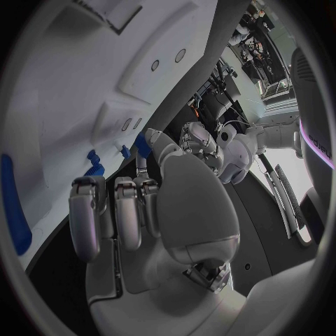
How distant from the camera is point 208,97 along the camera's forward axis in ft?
4.441

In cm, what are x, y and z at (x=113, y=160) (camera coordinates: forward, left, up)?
(21.9, 13.1, 1.3)

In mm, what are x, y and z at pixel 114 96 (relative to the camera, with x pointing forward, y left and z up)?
(82, 55, 60)

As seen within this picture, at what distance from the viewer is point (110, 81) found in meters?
0.063

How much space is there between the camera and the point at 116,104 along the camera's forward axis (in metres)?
0.093

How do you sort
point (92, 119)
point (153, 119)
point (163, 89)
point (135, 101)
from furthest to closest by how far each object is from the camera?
point (153, 119) > point (163, 89) > point (135, 101) > point (92, 119)

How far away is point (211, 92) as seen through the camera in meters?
1.278

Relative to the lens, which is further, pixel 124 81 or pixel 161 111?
pixel 161 111

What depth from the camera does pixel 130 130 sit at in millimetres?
179

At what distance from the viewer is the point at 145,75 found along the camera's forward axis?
0.286ft

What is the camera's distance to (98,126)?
0.289ft

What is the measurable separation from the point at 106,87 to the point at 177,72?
0.139 m

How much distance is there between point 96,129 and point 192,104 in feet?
6.109

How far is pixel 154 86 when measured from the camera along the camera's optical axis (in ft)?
0.408

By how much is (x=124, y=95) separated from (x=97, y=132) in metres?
0.047

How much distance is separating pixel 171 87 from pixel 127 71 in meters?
0.147

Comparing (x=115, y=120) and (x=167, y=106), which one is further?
(x=167, y=106)
